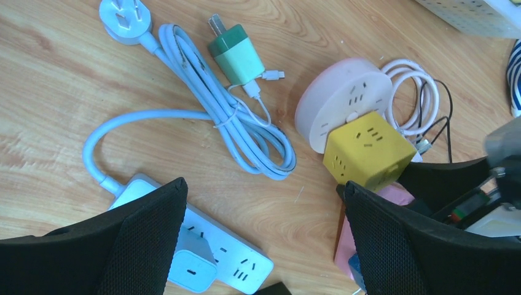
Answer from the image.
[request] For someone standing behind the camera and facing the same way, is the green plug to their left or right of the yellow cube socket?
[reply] left
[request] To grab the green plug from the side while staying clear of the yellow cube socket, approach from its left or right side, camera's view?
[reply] left
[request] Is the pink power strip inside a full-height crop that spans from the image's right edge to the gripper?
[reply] yes
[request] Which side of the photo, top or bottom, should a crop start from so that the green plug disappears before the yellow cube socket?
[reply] top
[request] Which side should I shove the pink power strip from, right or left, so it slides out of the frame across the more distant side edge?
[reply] right
